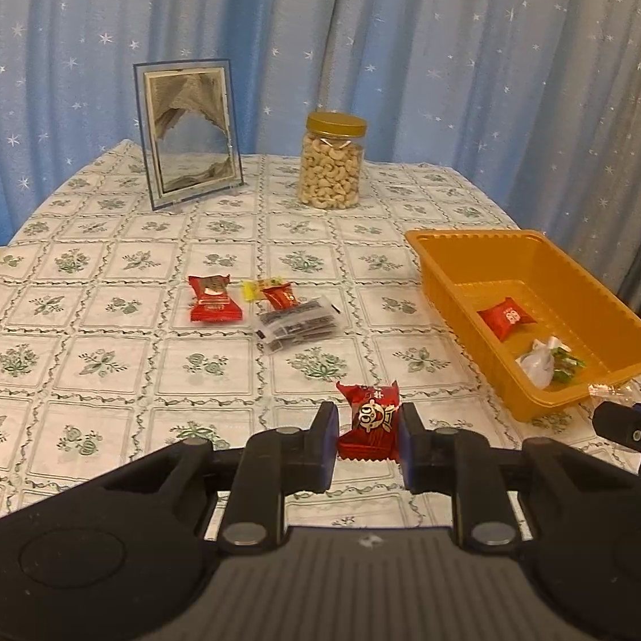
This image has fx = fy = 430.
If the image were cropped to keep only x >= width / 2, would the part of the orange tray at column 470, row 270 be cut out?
No.

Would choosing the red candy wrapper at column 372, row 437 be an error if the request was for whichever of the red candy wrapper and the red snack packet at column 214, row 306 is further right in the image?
No.

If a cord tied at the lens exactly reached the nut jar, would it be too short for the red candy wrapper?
No.

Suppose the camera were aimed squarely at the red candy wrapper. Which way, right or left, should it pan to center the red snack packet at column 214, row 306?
Left.

